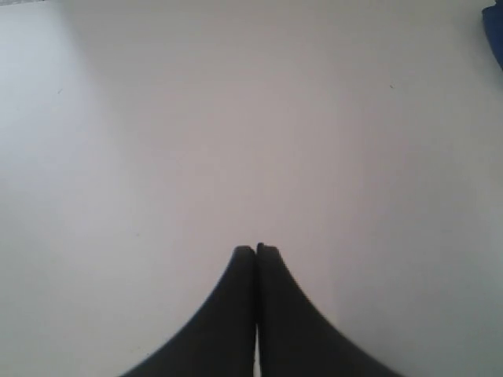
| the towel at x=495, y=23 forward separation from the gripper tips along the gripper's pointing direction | 13.8 in. |
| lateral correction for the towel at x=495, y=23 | Right. |
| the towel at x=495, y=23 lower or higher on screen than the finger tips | Higher. |
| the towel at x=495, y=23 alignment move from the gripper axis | 10.4 in right, then 2.9 in up. |
